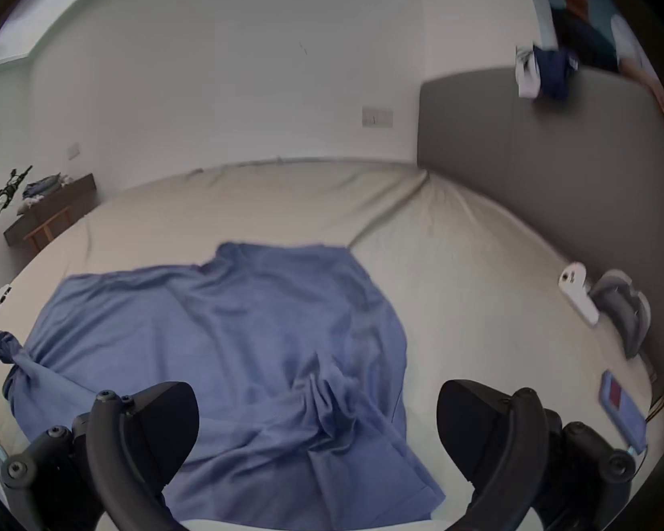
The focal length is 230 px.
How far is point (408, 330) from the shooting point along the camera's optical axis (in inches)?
10.76

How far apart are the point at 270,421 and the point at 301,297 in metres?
0.178

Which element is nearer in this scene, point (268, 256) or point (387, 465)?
point (387, 465)

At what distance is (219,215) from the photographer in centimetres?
61.0

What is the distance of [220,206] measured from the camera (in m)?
0.685

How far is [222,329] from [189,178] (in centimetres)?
128.8

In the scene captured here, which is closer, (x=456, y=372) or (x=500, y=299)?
(x=456, y=372)

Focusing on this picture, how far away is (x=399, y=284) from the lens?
1.171 ft

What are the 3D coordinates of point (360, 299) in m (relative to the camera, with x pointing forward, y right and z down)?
(0.310, 0.040, 0.047)

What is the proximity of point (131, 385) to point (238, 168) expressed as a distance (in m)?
1.277

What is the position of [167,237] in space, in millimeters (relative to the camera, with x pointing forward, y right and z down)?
(483, -420, -76)

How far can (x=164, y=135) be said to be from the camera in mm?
985

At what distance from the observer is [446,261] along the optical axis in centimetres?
42.7

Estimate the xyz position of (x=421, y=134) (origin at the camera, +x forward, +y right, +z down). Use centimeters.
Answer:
(108.5, 50.4, -73.3)

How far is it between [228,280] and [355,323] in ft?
0.698

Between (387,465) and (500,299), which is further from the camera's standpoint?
(500,299)

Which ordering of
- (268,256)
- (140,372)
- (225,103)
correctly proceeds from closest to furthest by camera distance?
(140,372)
(268,256)
(225,103)

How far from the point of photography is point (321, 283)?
1.115 feet

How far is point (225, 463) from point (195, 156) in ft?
4.814

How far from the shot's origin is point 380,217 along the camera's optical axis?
0.611 m

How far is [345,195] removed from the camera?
2.535ft

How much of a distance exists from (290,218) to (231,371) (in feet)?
1.442

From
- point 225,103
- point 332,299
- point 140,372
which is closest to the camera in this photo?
point 140,372
